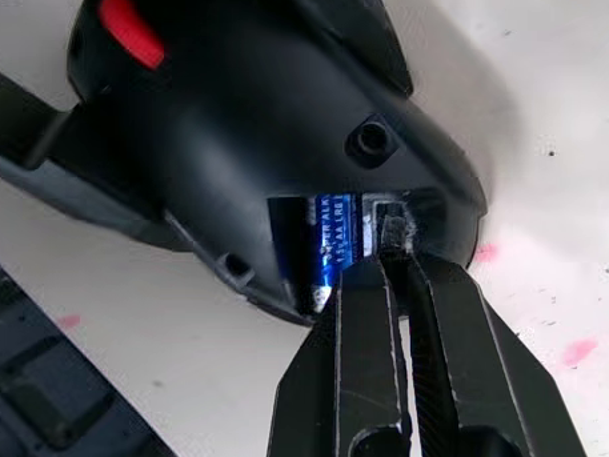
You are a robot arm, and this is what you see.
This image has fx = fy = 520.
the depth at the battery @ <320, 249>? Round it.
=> About 0.12 metres.
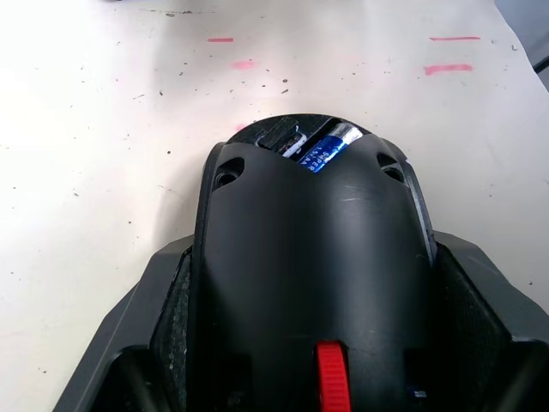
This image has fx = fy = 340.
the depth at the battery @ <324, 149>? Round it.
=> About 0.10 metres.
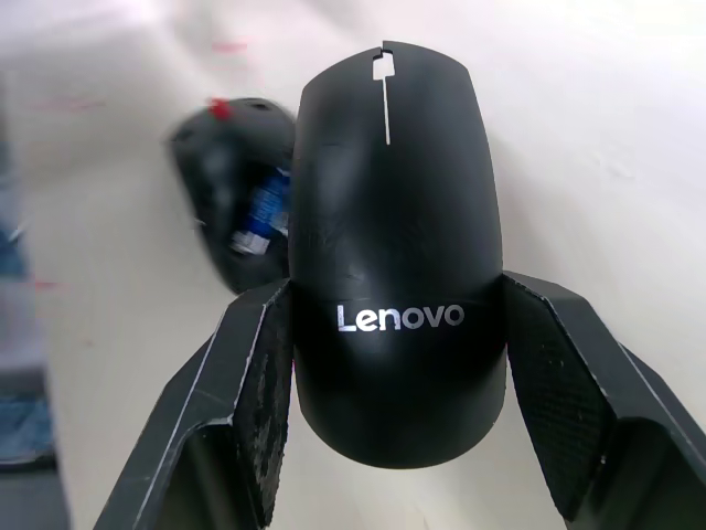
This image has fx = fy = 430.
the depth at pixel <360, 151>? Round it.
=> About 0.10 metres.
